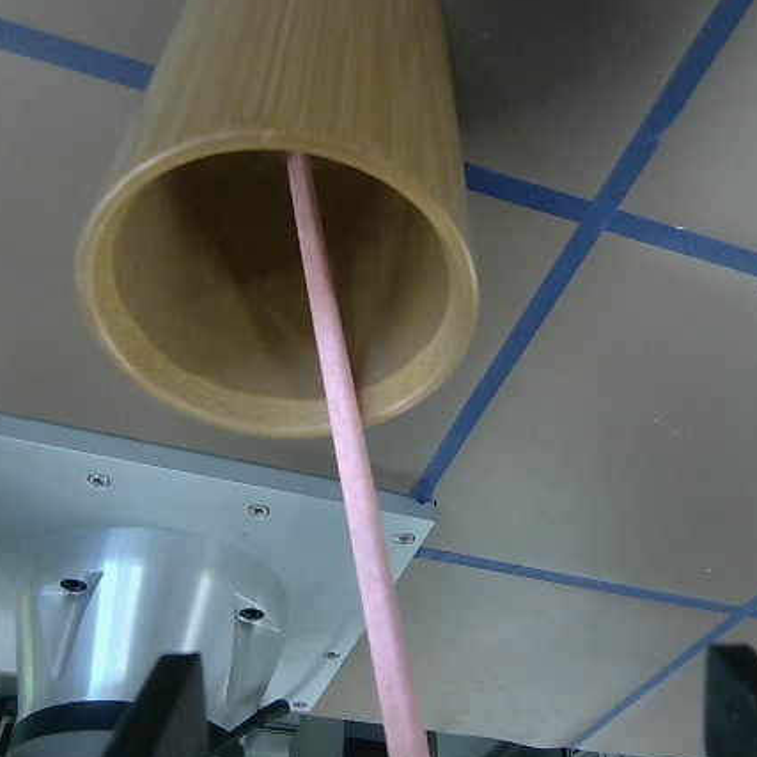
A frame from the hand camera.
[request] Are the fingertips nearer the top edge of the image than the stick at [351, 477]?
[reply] No.
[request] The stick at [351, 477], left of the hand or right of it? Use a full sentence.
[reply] For alignment with the stick at [351, 477], the direction of travel is left.
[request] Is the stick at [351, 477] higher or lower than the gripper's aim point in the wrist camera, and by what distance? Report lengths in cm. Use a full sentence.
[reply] In the tool frame, the up-or-down offset from the tool line to the stick at [351, 477] is 3.5 centimetres up.
